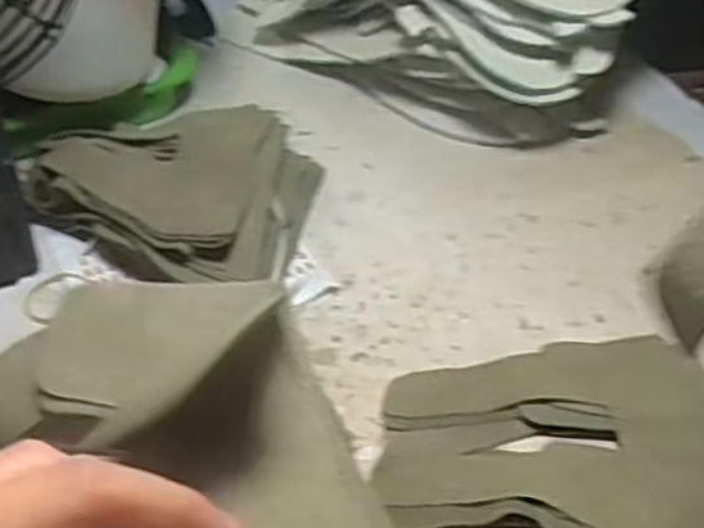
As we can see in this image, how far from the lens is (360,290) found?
1.777ft

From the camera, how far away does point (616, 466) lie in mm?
443

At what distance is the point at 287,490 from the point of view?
23.9cm

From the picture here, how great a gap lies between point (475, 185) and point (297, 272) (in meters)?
0.139

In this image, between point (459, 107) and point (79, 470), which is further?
point (459, 107)

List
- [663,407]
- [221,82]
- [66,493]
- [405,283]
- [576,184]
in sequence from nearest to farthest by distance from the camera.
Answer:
[66,493]
[663,407]
[405,283]
[576,184]
[221,82]

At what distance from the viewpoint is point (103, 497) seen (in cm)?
19.0

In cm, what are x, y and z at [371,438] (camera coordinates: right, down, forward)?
(1.0, 8.9, 46.3)

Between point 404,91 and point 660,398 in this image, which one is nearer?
point 660,398

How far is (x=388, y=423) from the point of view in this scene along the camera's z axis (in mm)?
470

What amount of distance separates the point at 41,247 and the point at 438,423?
0.896 ft

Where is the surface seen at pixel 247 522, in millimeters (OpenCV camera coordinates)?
(-27, 67, 231)

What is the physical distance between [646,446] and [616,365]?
0.157ft

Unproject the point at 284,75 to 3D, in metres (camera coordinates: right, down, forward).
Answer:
(-0.053, -0.147, 0.711)

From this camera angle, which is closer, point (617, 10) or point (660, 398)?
point (660, 398)

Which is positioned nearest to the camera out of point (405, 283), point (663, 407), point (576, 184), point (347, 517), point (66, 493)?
point (66, 493)

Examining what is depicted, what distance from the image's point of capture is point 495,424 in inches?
18.39

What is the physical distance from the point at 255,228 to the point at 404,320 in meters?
0.100

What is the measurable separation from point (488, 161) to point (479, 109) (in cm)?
3.6

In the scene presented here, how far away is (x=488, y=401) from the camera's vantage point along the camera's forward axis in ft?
1.564

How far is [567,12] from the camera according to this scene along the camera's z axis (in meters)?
0.570

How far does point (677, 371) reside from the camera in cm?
47.8

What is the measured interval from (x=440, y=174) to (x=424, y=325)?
0.139 meters
